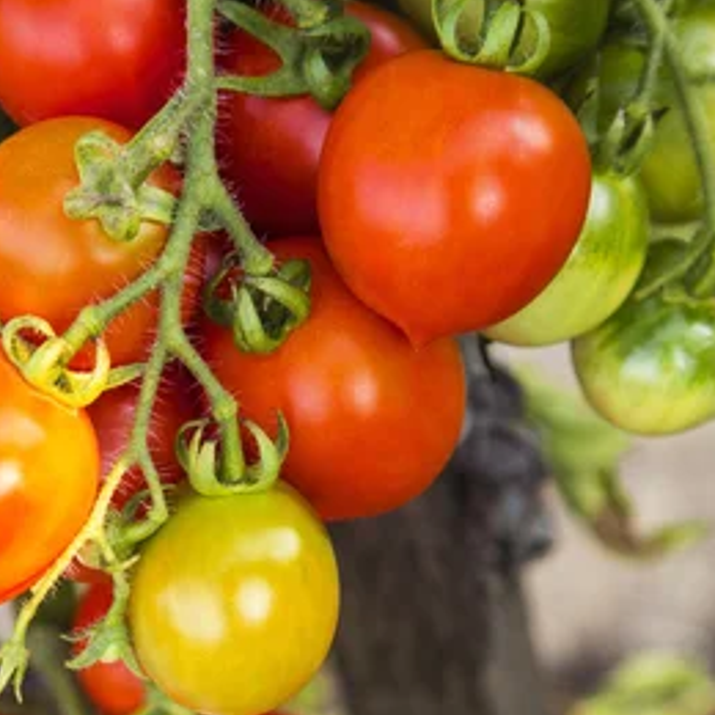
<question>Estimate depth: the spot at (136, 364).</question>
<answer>37.9 centimeters</answer>
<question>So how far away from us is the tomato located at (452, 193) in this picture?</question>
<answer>37.2 centimeters</answer>
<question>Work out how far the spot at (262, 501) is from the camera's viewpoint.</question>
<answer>38.4 centimeters</answer>
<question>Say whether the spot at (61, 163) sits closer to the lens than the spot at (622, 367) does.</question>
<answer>yes</answer>
